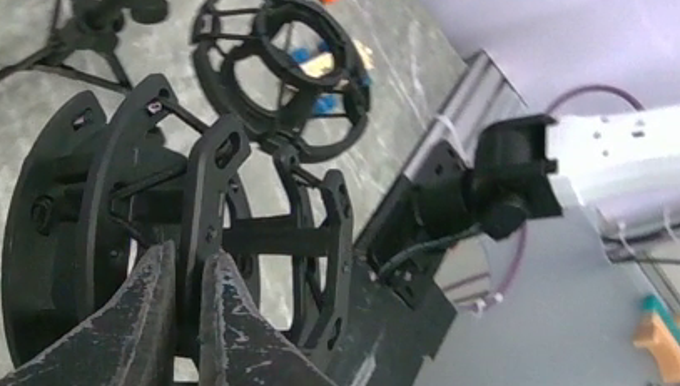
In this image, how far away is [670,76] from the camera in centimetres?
85.7

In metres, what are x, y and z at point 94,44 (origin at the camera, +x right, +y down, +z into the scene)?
(-0.154, -0.093, 0.433)

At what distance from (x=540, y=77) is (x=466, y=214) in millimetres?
316

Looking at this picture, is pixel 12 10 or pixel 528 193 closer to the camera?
pixel 12 10

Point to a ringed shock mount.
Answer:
(186, 193)

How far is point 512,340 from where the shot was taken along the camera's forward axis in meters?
0.77

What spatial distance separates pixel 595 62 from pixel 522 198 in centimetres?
32.7

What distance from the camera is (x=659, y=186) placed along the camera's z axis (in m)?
0.60

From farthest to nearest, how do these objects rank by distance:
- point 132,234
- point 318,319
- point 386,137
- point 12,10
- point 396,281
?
point 386,137 → point 396,281 → point 12,10 → point 318,319 → point 132,234

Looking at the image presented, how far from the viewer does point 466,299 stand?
28.88 inches

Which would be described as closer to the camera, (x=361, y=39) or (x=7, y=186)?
(x=7, y=186)

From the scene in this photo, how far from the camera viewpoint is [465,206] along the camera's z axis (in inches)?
26.48

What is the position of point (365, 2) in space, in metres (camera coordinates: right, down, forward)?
(0.025, -0.207, 0.795)

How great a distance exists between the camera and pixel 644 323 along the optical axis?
96.3cm

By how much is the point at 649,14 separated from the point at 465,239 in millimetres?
338

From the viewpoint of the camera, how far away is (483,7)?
891mm

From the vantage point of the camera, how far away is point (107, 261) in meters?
0.17

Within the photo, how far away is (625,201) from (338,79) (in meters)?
0.73
